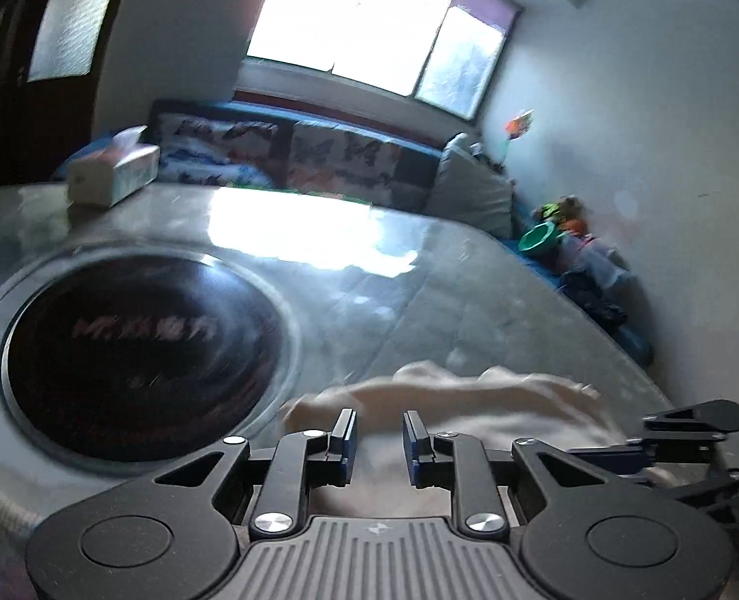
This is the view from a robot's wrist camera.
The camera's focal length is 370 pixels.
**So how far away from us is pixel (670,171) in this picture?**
145.1 centimeters

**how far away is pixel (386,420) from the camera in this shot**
19.8 centimeters

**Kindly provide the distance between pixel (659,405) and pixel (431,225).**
49.8 centimeters

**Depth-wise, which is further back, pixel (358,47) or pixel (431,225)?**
pixel (358,47)

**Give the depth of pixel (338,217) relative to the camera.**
54.4 centimeters

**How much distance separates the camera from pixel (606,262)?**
165.3 centimeters

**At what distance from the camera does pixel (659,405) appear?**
36.4 centimeters

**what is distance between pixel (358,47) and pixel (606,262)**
232.9 centimeters

